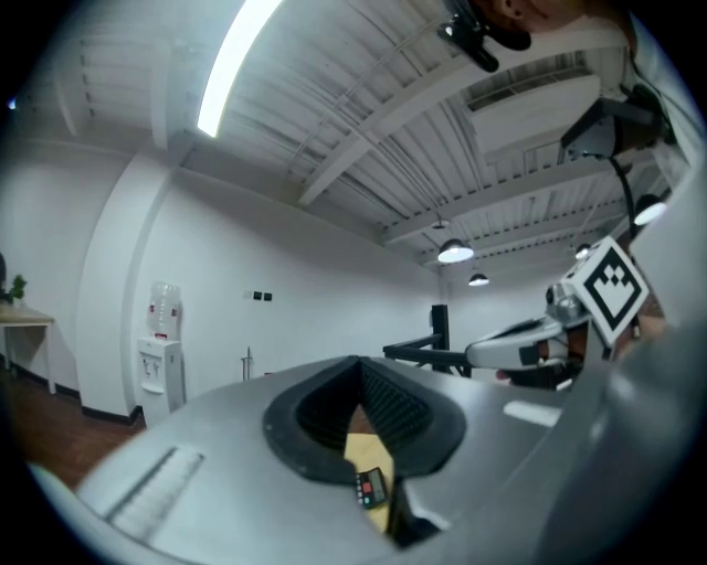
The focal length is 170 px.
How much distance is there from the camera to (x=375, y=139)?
1153 millimetres

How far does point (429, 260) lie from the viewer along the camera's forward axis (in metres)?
4.229

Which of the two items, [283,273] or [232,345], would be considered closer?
[232,345]

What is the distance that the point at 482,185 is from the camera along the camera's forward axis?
1.796 m

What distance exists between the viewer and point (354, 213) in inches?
106.31

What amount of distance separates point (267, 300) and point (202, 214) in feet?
3.687

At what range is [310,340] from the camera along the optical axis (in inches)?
74.98

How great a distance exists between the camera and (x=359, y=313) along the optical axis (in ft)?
8.236

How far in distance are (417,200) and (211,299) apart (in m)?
2.873

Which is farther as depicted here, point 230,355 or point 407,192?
point 407,192

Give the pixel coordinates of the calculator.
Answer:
(370,486)

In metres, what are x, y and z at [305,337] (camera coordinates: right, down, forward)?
(-0.563, 0.693, 1.862)

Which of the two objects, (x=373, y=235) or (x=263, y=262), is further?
(x=373, y=235)

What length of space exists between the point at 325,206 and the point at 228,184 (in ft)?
4.258

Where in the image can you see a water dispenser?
(158,354)

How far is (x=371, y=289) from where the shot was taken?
9.134 ft

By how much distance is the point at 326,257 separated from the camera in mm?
2252

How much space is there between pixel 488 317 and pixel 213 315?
597.3cm

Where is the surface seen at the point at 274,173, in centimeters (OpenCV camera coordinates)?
(-99.2, -132.5, 178.4)
